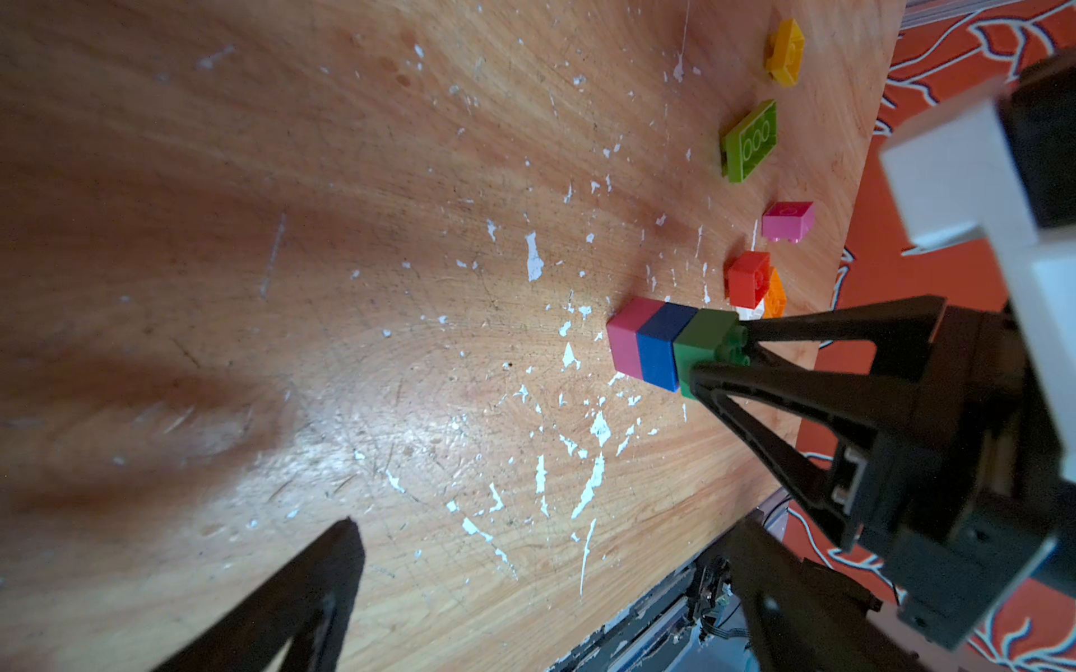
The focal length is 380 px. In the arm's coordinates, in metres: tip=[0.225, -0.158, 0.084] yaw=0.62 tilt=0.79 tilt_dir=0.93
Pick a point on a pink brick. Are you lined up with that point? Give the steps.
Pink brick: at (622, 327)
Going straight down, the gripper lands at: (420, 434)
Offset right in the picture ≈ 0.110 m
Offset up in the picture ≈ 0.021 m
Picture right, in the arm's axes = (cos(yaw), sin(yaw)) = (cos(0.62), sin(0.62)) = (0.814, 0.581)
Picture up, in the arm's axes = (-sin(yaw), cos(yaw)) = (-0.581, 0.814)
Move = offset right × picture right + offset up × picture up = 0.110 × (0.814, 0.581) + 0.021 × (-0.581, 0.814) = (0.077, 0.081) m
New position = tip + move = (0.225, -0.158) + (0.077, 0.081) = (0.302, -0.077) m
Distance to move = √(0.077² + 0.081²) = 0.112 m
Lined up (within 0.02 m)? 0.112 ≥ 0.02, so no
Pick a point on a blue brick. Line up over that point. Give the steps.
Blue brick: at (663, 327)
Going straight down, the gripper lands at: (420, 434)
Offset right in the picture ≈ 0.117 m
Offset up in the picture ≈ 0.023 m
Picture right, in the arm's axes = (cos(yaw), sin(yaw)) = (cos(0.62), sin(0.62)) = (0.814, 0.581)
Picture up, in the arm's axes = (-sin(yaw), cos(yaw)) = (-0.581, 0.814)
Move = offset right × picture right + offset up × picture up = 0.117 × (0.814, 0.581) + 0.023 × (-0.581, 0.814) = (0.082, 0.087) m
New position = tip + move = (0.225, -0.158) + (0.082, 0.087) = (0.307, -0.071) m
Distance to move = √(0.082² + 0.087²) = 0.120 m
Already lined up (within 0.02 m)? 0.120 ≥ 0.02, so no
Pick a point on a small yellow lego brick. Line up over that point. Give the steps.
Small yellow lego brick: at (786, 40)
Going straight down, the gripper lands at: (420, 434)
Offset right in the picture ≈ 0.284 m
Offset up in the picture ≈ 0.192 m
Picture right, in the arm's axes = (cos(yaw), sin(yaw)) = (cos(0.62), sin(0.62)) = (0.814, 0.581)
Picture up, in the arm's axes = (-sin(yaw), cos(yaw)) = (-0.581, 0.814)
Move = offset right × picture right + offset up × picture up = 0.284 × (0.814, 0.581) + 0.192 × (-0.581, 0.814) = (0.120, 0.321) m
New position = tip + move = (0.225, -0.158) + (0.120, 0.321) = (0.345, 0.163) m
Distance to move = √(0.120² + 0.321²) = 0.343 m
Already lined up (within 0.02 m)? 0.343 ≥ 0.02, so no
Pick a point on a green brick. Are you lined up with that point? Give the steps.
Green brick: at (712, 339)
Going straight down, the gripper lands at: (420, 434)
Offset right in the picture ≈ 0.117 m
Offset up in the picture ≈ 0.023 m
Picture right, in the arm's axes = (cos(yaw), sin(yaw)) = (cos(0.62), sin(0.62)) = (0.814, 0.581)
Picture up, in the arm's axes = (-sin(yaw), cos(yaw)) = (-0.581, 0.814)
Move = offset right × picture right + offset up × picture up = 0.117 × (0.814, 0.581) + 0.023 × (-0.581, 0.814) = (0.082, 0.087) m
New position = tip + move = (0.225, -0.158) + (0.082, 0.087) = (0.307, -0.071) m
Distance to move = √(0.082² + 0.087²) = 0.120 m
Lined up (within 0.02 m)? 0.120 ≥ 0.02, so no
